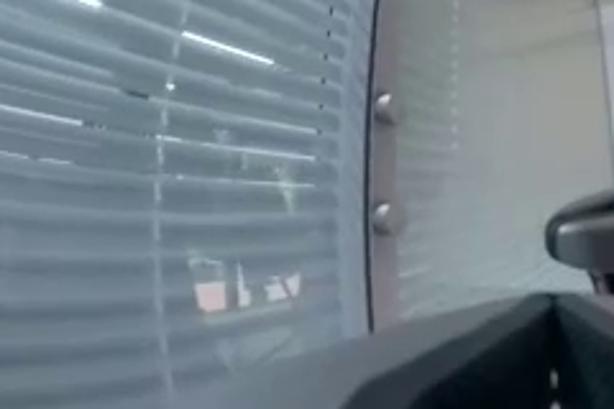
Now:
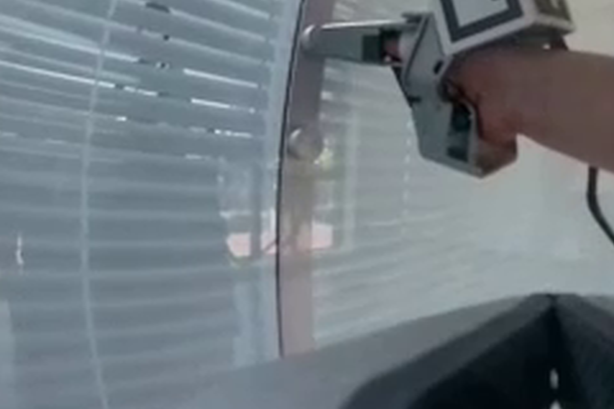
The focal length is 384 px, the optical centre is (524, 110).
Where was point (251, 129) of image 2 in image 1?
[332, 207]
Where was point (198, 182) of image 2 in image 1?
[286, 274]
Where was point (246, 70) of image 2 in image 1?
[322, 144]
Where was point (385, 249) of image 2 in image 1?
[451, 309]
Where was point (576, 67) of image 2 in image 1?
moved
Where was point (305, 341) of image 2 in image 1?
out of view
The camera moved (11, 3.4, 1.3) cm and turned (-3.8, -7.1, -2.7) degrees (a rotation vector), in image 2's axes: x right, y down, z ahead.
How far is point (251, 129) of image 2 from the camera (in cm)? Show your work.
Match in image 1: (332, 207)
Lens distortion: too large to triangulate
Depth by eye ≈ 28.0 cm
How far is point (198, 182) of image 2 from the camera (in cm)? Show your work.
Match in image 1: (286, 274)
Lens distortion: too large to triangulate
Depth by eye ≈ 24.0 cm
